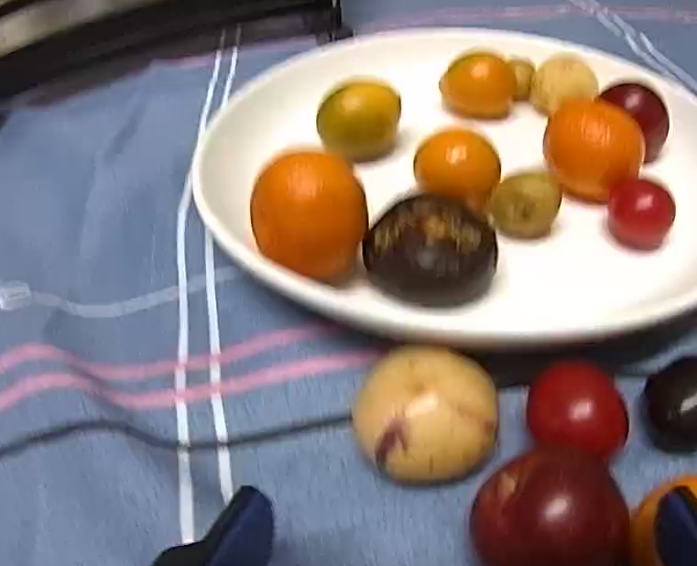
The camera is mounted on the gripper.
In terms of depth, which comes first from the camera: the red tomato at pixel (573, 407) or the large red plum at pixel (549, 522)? The large red plum.
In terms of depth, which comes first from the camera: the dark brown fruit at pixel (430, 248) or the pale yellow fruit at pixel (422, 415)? The pale yellow fruit.
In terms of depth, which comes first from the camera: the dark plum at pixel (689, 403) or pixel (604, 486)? Pixel (604, 486).
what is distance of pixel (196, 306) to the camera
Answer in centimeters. 21.6 centimeters.
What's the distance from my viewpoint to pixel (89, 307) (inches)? 8.9 inches.
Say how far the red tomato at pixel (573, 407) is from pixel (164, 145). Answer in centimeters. 27.2 centimeters.
